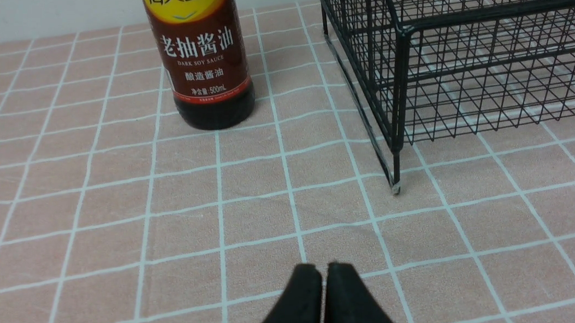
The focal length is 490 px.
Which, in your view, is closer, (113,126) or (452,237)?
(452,237)

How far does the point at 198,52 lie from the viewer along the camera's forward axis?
34.7 centimetres

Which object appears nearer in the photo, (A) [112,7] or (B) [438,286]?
(B) [438,286]

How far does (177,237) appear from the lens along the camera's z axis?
12.35 inches

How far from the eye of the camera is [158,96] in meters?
0.44

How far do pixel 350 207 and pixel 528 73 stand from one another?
0.21 m

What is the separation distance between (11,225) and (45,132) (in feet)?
0.34

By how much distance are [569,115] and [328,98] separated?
0.607 ft

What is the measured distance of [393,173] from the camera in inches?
12.36

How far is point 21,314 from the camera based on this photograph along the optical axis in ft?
0.93

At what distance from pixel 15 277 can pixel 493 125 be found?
0.34 metres

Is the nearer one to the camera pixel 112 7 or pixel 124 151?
pixel 124 151

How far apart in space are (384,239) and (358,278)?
0.20 meters

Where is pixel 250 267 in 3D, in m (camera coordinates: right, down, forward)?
(-0.022, 0.063, 0.290)

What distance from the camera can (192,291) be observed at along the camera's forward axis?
28.2 cm

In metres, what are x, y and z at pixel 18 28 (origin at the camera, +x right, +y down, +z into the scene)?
(-0.293, -0.145, 0.561)

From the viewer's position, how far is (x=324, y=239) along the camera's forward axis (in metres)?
0.30

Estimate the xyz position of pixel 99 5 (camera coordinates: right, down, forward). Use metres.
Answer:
(-0.202, -0.168, 0.551)

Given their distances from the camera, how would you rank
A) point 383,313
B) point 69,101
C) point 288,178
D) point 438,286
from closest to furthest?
1. point 383,313
2. point 438,286
3. point 288,178
4. point 69,101

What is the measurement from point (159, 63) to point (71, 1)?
0.14m

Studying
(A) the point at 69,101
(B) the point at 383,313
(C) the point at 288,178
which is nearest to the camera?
(B) the point at 383,313

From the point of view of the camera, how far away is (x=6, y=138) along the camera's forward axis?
0.41 metres

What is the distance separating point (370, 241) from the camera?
0.29m
